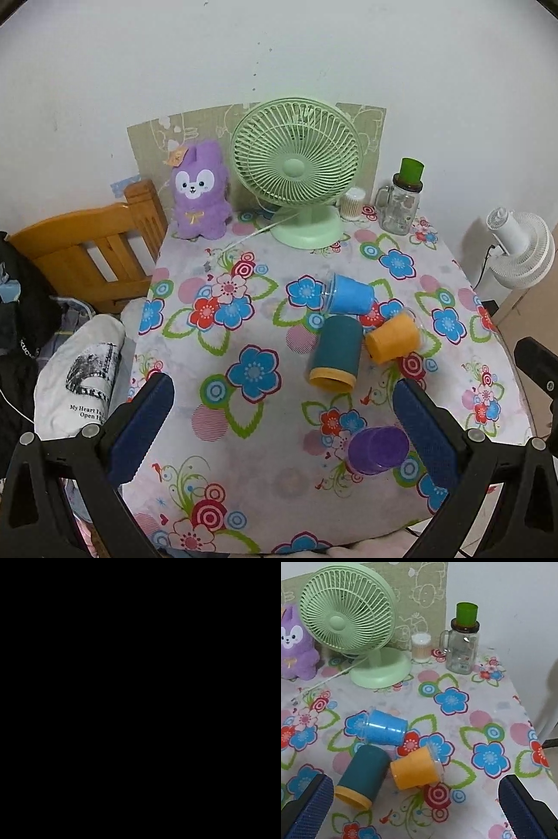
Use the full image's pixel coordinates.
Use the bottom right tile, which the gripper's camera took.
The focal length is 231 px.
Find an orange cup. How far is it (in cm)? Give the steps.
Position in the image: (415, 768)
Edge pixels: (408, 754), (424, 786)
Size in the image = √((424 − 408)² + (786 − 754)²) = 36 px
True size ≈ 6.1 cm
Distance from the camera = focal length × true size ÷ size in the image = 231 × 6.1 ÷ 36 = 39.1 cm
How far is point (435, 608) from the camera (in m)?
0.611
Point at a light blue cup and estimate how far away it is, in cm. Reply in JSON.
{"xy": [386, 726], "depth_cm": 43.1}
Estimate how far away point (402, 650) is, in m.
0.708
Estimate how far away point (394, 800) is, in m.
0.388
